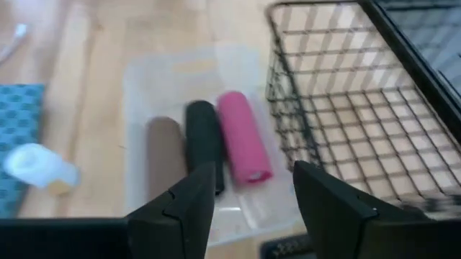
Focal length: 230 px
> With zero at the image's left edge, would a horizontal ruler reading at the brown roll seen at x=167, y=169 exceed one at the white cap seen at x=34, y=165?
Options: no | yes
yes
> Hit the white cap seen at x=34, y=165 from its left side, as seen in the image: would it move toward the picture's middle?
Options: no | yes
yes
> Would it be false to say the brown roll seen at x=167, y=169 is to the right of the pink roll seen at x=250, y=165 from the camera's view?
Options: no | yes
yes
